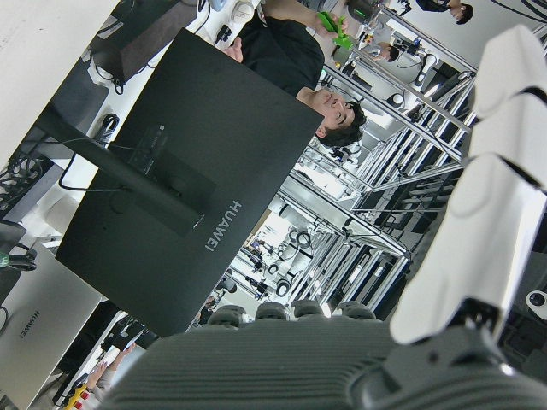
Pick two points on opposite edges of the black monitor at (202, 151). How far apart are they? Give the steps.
Actual size ≈ 52.3 cm
Edges: (108, 297), (253, 72)
Size in the image = √((253 − 108)² + (297 − 72)²) = 268 px
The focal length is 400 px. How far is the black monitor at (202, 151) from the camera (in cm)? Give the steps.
Distance from the camera = focal length × actual size ÷ size in the image = 400 × 52.3 ÷ 268 = 78.1 cm
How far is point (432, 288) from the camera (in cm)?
8.1
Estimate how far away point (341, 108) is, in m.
1.560
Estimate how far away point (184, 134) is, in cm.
73.4
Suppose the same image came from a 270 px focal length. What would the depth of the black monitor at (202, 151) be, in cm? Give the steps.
Distance from the camera = focal length × actual size ÷ size in the image = 270 × 52.3 ÷ 268 = 52.7 cm
